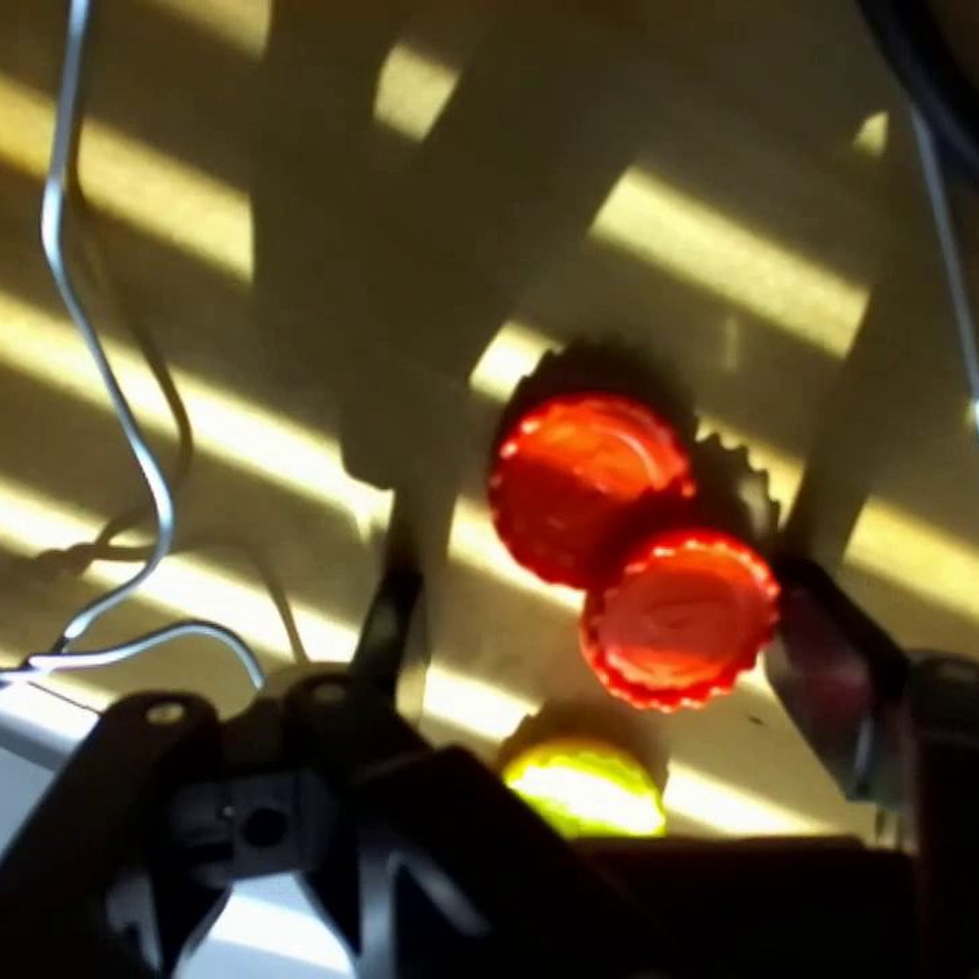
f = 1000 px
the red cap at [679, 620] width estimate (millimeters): 31
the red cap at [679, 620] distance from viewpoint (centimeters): 15.4
